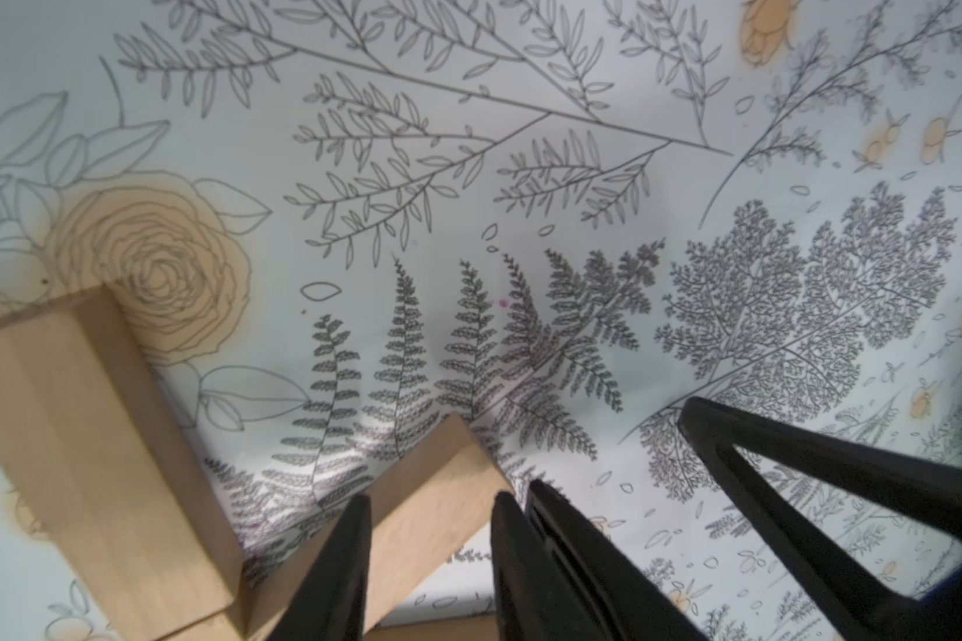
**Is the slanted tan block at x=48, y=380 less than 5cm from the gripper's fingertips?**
No

